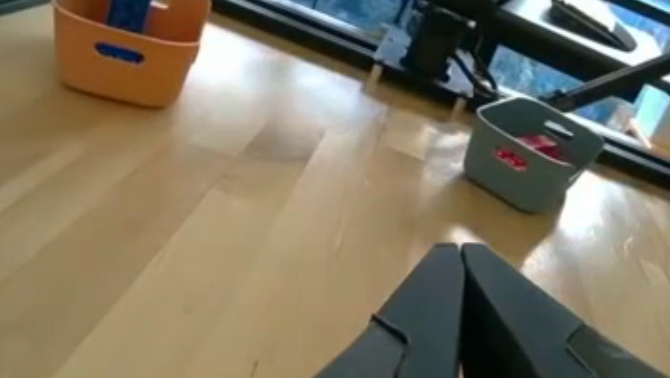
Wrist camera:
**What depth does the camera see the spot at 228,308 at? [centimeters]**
33.2 centimeters

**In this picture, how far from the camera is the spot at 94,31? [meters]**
0.447 meters

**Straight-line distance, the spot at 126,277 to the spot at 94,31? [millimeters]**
205 millimeters

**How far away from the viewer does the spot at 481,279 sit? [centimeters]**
8.6 centimeters

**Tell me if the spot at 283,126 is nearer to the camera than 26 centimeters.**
no

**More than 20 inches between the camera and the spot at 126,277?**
no

